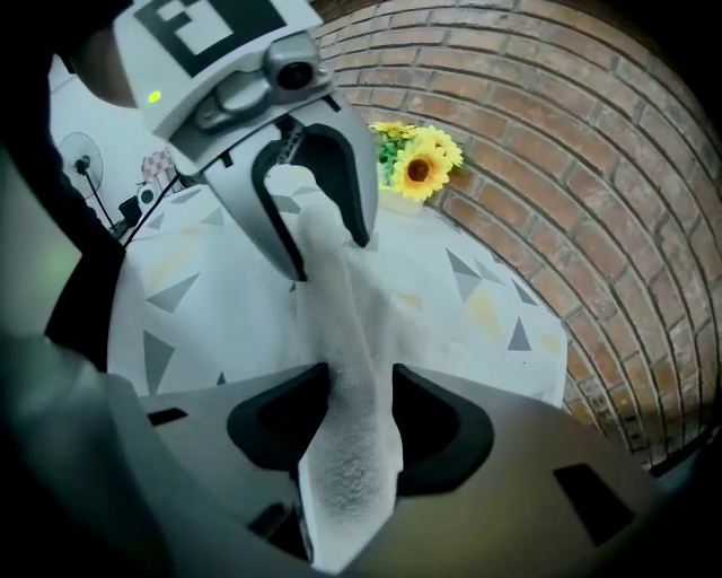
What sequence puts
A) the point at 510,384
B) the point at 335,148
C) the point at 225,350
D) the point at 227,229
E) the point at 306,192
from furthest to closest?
1. the point at 306,192
2. the point at 227,229
3. the point at 510,384
4. the point at 225,350
5. the point at 335,148

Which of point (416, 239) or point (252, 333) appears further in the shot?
point (416, 239)

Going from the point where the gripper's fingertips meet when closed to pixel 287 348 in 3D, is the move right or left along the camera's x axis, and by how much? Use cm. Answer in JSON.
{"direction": "left", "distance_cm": 5.8}

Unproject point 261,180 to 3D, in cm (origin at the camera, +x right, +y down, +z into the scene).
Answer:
(-6.0, -6.2, 8.2)

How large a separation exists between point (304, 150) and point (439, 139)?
246 mm

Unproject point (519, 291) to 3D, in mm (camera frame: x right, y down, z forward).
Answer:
(285, 12, 246)

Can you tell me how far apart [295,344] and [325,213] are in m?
0.215

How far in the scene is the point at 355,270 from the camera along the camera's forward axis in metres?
0.203

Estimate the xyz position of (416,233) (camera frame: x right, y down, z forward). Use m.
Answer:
(0.094, -0.091, 0.284)

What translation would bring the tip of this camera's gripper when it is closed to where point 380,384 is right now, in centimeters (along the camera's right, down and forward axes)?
(2.2, 2.9, 2.3)

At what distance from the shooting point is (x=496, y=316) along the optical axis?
20.0 centimetres

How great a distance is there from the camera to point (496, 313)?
0.204 m

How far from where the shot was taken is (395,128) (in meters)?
0.232

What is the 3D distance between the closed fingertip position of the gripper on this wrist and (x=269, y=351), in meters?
0.076

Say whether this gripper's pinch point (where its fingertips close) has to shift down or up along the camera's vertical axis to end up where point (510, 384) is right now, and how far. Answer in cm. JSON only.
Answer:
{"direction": "down", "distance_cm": 6.0}

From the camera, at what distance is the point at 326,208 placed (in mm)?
283

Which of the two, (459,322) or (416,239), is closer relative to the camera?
(459,322)

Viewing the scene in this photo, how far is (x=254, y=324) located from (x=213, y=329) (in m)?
0.041

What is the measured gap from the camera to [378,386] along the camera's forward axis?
0.129 m

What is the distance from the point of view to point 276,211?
9.2 cm

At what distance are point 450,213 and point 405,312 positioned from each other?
284 mm

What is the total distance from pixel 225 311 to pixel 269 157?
14.2 cm

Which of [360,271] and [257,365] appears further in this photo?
[360,271]

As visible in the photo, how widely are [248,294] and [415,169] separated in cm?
27.8

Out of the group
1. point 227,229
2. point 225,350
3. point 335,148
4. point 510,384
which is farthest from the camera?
point 227,229

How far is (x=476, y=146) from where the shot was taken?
228 mm

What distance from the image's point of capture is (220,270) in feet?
0.542
